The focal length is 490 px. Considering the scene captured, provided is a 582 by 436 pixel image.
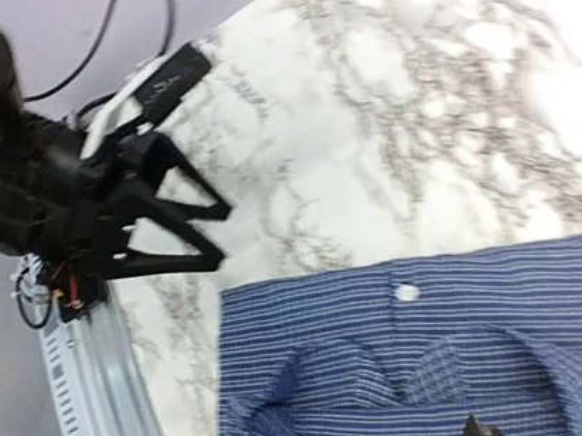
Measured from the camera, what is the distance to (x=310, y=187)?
0.44 m

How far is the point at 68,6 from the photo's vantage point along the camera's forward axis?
513 millimetres

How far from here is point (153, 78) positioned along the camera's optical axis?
0.893 ft

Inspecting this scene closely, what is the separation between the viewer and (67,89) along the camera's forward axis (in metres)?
0.60

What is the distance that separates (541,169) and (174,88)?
0.29 m

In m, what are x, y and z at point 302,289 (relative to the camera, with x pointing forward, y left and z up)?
(0.380, -0.009, -0.056)

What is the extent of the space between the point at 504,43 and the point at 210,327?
0.38 meters

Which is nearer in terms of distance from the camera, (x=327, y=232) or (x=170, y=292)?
(x=327, y=232)

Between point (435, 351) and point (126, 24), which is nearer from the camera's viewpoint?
point (435, 351)

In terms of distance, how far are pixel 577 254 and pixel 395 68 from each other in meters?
0.25

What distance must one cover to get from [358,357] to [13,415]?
0.43 meters

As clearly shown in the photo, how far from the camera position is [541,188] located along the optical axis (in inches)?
13.96

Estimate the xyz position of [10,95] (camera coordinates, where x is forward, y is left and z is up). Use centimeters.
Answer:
(23.2, 15.3, 6.8)

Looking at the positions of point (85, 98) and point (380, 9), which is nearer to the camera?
point (380, 9)

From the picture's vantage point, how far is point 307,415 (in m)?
0.33

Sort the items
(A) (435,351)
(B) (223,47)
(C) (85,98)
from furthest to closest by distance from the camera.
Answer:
(C) (85,98) > (B) (223,47) > (A) (435,351)

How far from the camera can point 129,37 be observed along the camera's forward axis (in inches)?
23.07

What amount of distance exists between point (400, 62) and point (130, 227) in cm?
30.9

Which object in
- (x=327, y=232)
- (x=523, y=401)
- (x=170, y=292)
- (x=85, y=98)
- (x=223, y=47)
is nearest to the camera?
(x=523, y=401)

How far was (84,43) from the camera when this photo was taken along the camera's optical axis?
1.839 ft

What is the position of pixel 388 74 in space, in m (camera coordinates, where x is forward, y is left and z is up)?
(0.455, -0.096, 0.139)

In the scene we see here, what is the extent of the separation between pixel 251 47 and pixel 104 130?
311 mm

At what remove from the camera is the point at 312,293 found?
37.5 cm
